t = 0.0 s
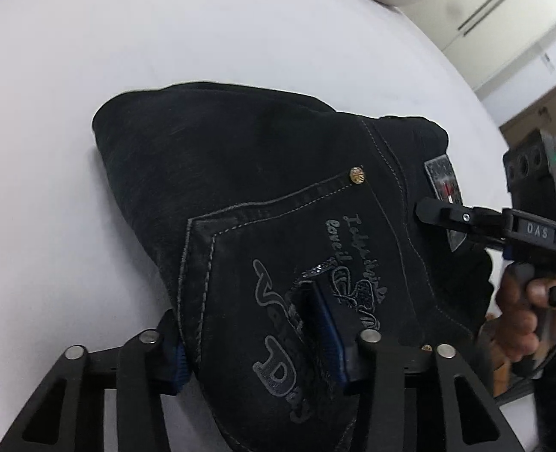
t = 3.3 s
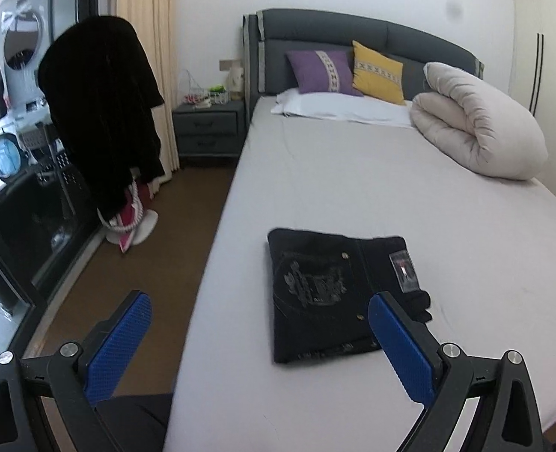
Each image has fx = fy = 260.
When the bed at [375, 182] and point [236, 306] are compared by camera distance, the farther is the bed at [375, 182].
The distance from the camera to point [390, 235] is 721 millimeters.
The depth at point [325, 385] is 390 millimeters.
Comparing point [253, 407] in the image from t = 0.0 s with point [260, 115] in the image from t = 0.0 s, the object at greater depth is point [260, 115] in the image from t = 0.0 s.
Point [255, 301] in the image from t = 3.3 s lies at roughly 532 millimeters from the camera.
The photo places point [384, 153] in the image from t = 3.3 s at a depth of 1225 millimeters.
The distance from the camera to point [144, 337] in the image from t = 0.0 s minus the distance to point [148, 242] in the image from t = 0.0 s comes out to -29 millimeters.
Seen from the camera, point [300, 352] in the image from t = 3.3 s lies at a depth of 413 millimeters.
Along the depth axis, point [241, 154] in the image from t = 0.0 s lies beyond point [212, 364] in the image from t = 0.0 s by 43 millimeters.
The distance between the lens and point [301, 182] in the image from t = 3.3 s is 944 millimeters.
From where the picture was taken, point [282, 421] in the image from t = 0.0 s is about 84 millimeters away.
